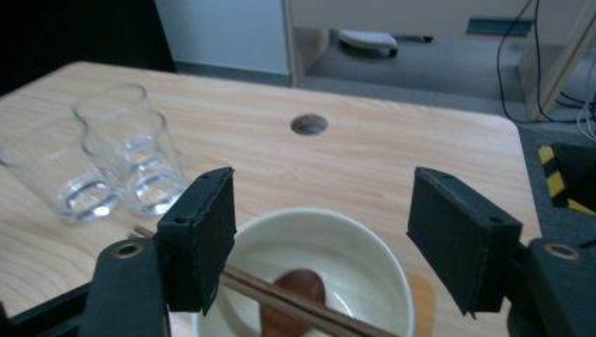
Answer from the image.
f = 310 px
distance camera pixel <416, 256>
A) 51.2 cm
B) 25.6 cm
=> B) 25.6 cm
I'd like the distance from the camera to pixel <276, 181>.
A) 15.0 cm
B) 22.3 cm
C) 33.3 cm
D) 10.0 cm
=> C) 33.3 cm
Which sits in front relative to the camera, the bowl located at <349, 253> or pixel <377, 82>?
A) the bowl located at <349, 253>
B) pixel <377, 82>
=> A) the bowl located at <349, 253>
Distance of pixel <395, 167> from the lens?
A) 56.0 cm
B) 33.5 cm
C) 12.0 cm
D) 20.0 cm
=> B) 33.5 cm
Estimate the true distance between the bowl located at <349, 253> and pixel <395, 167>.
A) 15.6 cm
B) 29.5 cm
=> A) 15.6 cm
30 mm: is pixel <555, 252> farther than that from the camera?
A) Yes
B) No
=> A) Yes
